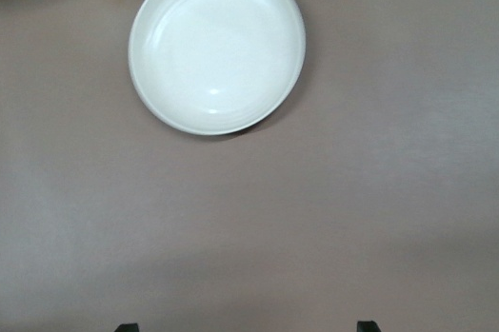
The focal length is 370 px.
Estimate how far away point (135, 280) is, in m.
0.441
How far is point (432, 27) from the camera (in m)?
0.411
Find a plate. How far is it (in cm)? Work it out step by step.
Position in the image: (217, 37)
Endpoints: (129, 49), (304, 49)
Apparent size = 304 - 129 = 175 px
Physical size ≈ 20.1 cm
Distance = focal length · physical size / apparent size = 370 · 20.1 / 175 = 42.5 cm
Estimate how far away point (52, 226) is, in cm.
45.4
